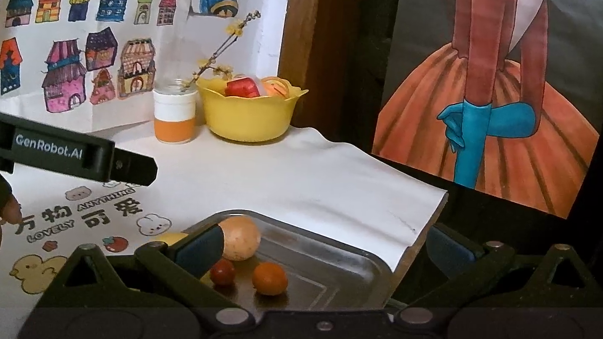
> the depth at the steel tray located at (x=343, y=264)?
The photo places the steel tray located at (x=343, y=264) at a depth of 0.288 meters.
> Not the length, the width: how wide is the small tangerine located at (x=270, y=278)?
The small tangerine located at (x=270, y=278) has a width of 0.030 meters.
> how far between the small tangerine located at (x=270, y=278) and the steel tray located at (x=343, y=264)
The small tangerine located at (x=270, y=278) and the steel tray located at (x=343, y=264) are 0.080 meters apart.
